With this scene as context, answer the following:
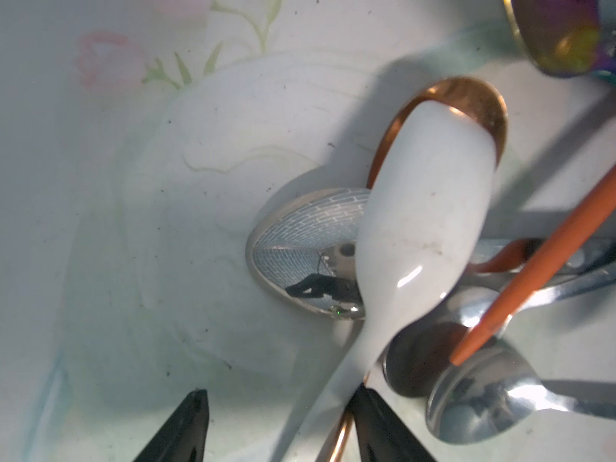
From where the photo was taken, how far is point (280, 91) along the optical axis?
0.310ft

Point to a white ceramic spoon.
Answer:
[422,208]

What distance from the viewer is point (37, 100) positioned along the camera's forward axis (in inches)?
3.44

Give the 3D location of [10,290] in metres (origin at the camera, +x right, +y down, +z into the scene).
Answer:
(-0.115, 0.021, 0.088)

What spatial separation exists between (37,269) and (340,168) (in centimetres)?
12.1

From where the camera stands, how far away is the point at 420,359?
0.09m

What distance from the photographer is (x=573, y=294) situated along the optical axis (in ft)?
0.33

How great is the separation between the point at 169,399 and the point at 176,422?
0.03 meters

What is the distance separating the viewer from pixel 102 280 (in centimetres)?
9.1

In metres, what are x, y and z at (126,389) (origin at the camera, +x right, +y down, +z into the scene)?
(-0.071, 0.058, 0.093)

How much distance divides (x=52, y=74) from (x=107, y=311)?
8.5 cm

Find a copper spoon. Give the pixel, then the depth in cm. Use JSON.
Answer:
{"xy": [479, 95], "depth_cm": 8.9}

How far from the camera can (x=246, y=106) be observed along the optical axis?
9.4 cm

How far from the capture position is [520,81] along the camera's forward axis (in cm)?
10.0

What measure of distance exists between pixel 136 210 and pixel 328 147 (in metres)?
0.07

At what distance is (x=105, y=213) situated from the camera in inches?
3.57
